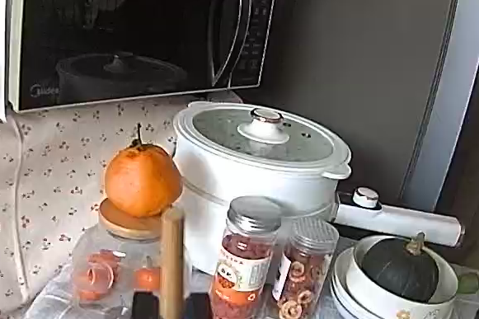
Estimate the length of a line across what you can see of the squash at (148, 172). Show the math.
Actual size: about 7.4 cm
Edges: (119, 208), (166, 151)
Apparent size = sqrt((166 - 119)^2 + (208 - 151)^2) = 74 px
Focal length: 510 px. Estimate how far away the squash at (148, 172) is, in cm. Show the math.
Depth = focal length * actual size / apparent size = 510 * 7.4 / 74 = 51.0 cm
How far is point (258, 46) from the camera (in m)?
0.824
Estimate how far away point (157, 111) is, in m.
0.809
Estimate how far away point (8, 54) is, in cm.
58.3
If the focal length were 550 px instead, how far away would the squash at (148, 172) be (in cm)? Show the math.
Depth = focal length * actual size / apparent size = 550 * 7.4 / 74 = 55.0 cm
